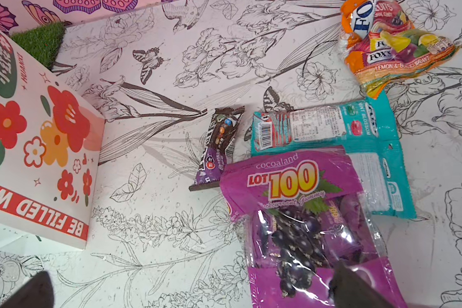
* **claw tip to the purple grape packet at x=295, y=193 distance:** 7.6 inches
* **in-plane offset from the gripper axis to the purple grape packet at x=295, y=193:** 3.7 inches right and 3.2 inches down
